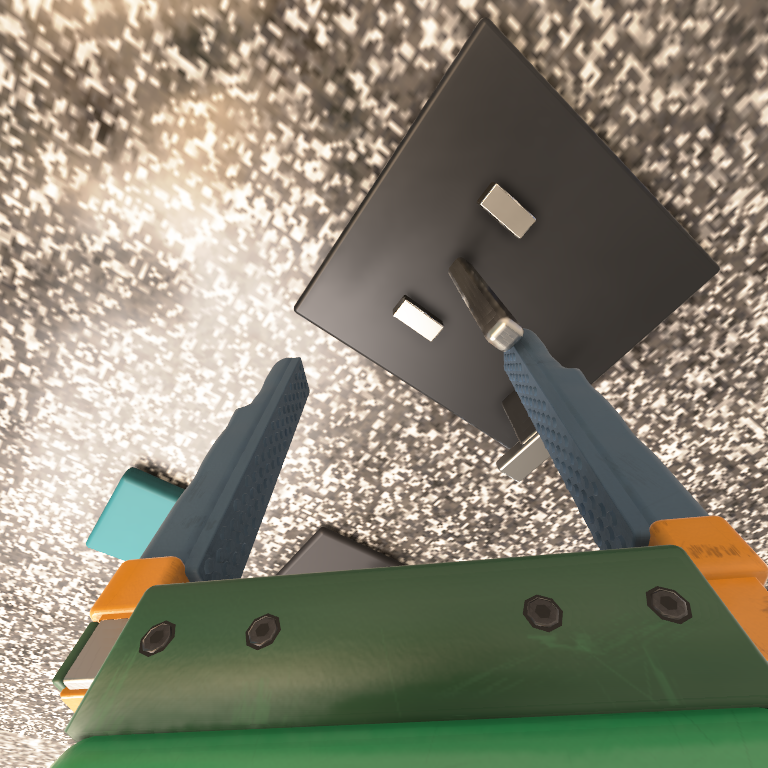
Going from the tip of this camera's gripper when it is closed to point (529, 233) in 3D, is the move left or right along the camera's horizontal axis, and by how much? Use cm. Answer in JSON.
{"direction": "right", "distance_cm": 6.8}

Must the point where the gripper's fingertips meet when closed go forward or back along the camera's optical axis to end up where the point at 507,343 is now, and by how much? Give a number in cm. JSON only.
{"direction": "back", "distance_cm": 2.7}

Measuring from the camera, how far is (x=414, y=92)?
7.42 inches

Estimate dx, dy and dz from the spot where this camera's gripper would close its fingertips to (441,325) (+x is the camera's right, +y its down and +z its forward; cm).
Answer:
(2.5, -2.4, 6.2)

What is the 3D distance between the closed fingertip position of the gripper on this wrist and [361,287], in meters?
0.076

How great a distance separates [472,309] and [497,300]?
1.1 cm

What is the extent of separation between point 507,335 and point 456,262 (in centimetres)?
8.3

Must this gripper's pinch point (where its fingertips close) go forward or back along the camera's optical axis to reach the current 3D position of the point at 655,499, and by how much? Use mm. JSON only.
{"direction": "back", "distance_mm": 91}

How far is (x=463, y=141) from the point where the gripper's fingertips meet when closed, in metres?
0.111

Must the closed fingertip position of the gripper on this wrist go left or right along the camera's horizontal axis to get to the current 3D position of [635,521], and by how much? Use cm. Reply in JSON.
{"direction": "right", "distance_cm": 3.8}

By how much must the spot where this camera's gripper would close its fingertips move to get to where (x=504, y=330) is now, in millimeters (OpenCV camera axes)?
(33, -9, -29)

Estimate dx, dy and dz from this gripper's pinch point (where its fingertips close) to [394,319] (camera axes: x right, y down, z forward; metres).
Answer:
(-0.002, -0.028, 0.068)

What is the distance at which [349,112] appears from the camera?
192 mm

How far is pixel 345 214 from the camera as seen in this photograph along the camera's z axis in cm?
21.4

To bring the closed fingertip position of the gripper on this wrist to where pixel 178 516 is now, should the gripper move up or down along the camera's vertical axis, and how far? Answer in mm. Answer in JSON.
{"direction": "down", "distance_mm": 39}

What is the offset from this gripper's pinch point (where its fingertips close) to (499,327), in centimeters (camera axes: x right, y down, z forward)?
(3.1, -1.0, -2.9)

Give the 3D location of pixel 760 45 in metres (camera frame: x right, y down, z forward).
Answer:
(0.167, -0.150, 0.182)

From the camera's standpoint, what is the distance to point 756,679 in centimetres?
4.3

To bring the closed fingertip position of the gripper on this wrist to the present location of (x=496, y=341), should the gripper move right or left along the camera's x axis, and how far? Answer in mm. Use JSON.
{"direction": "right", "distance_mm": 31}
